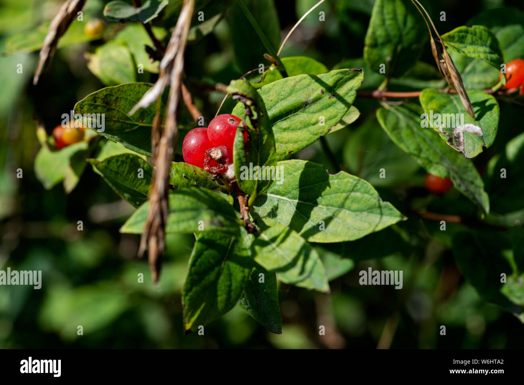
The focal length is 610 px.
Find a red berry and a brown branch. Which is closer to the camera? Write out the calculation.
Red berry: pixel (224, 130), depth ≈ 14.4 cm
Brown branch: pixel (416, 94), depth ≈ 17.8 cm
Compare the depths: 14.4 < 17.8
Closer to the camera: red berry
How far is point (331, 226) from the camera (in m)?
0.14
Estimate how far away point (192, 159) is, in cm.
14.9
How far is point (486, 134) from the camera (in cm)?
15.0
